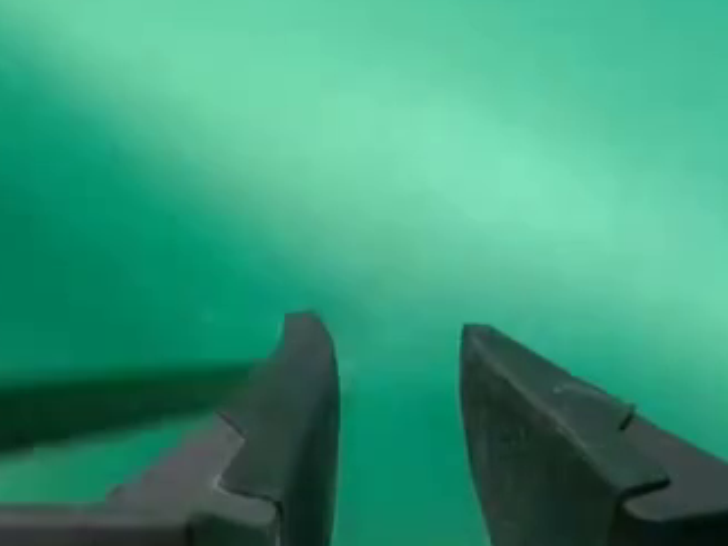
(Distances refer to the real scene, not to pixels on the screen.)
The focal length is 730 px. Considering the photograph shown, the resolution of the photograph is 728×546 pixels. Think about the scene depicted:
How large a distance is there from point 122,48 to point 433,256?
7.7cm

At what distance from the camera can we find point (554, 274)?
145 mm

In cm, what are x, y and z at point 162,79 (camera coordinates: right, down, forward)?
(-4.2, -4.0, 14.6)

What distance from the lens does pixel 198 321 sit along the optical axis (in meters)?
0.148

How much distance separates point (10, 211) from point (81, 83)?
0.100 ft

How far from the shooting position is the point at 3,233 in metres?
0.147

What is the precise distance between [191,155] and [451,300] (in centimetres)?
6.1

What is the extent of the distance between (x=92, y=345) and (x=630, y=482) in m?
0.117

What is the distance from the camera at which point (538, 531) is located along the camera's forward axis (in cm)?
7.7

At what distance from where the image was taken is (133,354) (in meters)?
0.149

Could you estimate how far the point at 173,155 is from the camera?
14.7cm

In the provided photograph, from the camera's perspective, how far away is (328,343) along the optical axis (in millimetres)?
98

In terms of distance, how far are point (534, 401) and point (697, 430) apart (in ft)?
0.267

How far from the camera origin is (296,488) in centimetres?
7.0

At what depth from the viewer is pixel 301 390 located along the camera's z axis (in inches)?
3.21

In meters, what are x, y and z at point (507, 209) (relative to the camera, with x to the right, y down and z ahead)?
(0.028, -0.013, 0.145)

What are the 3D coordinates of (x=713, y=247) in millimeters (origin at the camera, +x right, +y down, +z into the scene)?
(68, -5, 143)

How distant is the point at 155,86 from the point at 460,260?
7.2 cm
